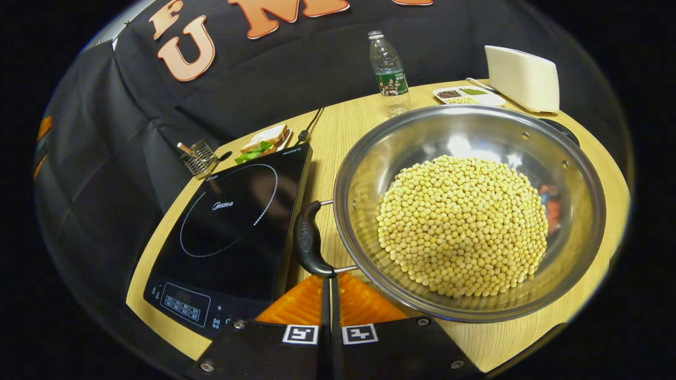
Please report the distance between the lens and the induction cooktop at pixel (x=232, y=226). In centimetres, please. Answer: roughly 23.4 centimetres
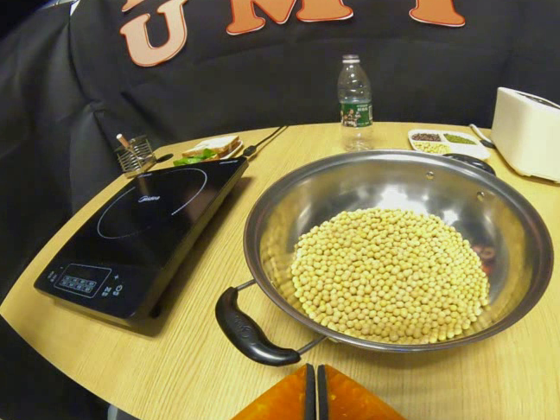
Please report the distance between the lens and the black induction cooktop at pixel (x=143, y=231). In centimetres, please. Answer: roughly 34.8 centimetres
